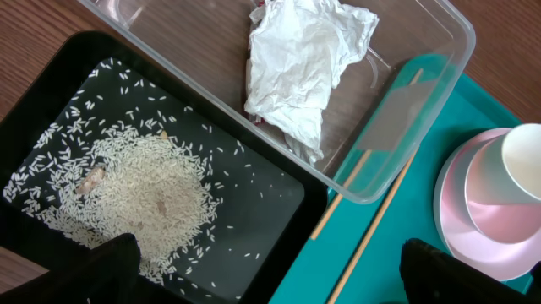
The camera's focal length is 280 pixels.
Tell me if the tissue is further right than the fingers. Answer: yes
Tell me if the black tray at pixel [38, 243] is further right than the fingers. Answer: no
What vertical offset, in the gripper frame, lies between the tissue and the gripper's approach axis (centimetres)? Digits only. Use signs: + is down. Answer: -6
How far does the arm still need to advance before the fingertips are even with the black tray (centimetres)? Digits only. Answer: 11
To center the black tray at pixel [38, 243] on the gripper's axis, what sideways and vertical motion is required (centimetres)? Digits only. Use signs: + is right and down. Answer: (-21, 11)
